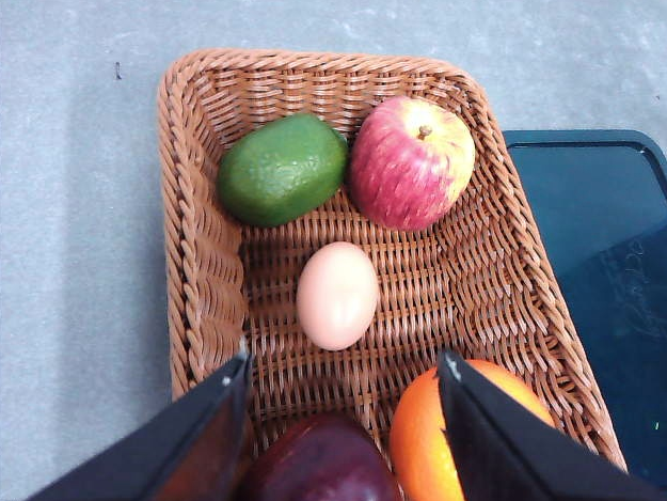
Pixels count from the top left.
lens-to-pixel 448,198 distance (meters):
0.27
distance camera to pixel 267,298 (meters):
0.28
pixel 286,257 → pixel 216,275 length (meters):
0.06
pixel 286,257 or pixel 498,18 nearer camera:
pixel 286,257
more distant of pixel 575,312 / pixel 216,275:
pixel 575,312
